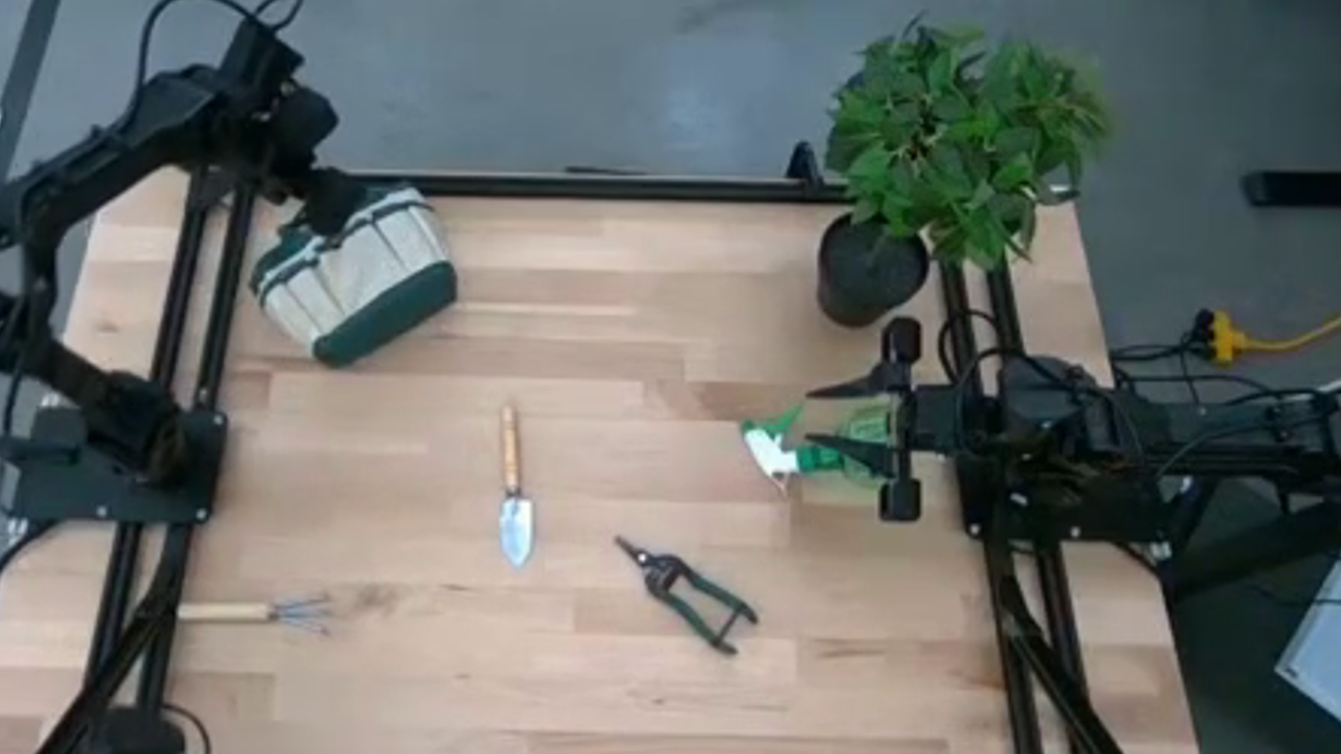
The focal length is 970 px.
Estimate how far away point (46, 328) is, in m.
0.731
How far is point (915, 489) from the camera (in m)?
0.860
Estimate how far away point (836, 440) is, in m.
0.896
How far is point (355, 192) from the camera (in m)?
0.954
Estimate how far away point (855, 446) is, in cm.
89.0
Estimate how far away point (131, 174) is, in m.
0.778
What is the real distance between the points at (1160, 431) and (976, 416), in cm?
16.0
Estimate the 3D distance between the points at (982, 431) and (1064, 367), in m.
0.095
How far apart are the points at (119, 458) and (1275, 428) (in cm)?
107.9
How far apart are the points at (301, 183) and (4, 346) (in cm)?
36.0
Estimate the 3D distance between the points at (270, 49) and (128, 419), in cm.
36.8
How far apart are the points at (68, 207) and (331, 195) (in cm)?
27.9
